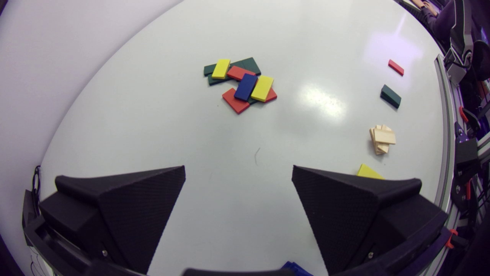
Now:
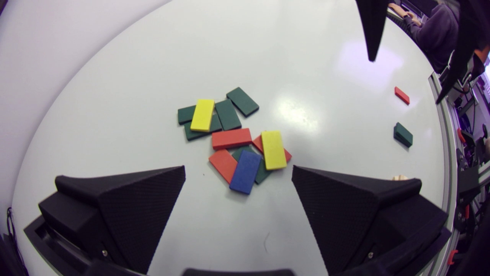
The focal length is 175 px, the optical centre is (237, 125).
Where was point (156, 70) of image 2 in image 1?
[189, 43]
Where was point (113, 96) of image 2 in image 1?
[154, 61]
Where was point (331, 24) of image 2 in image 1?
[337, 10]
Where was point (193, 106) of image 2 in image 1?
[215, 64]
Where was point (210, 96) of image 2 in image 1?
[228, 58]
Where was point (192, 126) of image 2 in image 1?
[212, 75]
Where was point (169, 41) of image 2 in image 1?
[199, 23]
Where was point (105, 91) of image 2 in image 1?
[147, 58]
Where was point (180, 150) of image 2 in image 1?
[203, 91]
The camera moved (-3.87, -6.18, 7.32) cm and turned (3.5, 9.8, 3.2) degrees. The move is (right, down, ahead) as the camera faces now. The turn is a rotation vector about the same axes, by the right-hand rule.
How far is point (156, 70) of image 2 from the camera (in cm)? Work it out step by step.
In image 1: (189, 43)
Lens distortion: too large to triangulate
Depth ≈ 26.4 cm
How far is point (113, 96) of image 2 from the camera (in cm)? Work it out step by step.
In image 1: (154, 61)
Lens distortion: too large to triangulate
Depth ≈ 24.2 cm
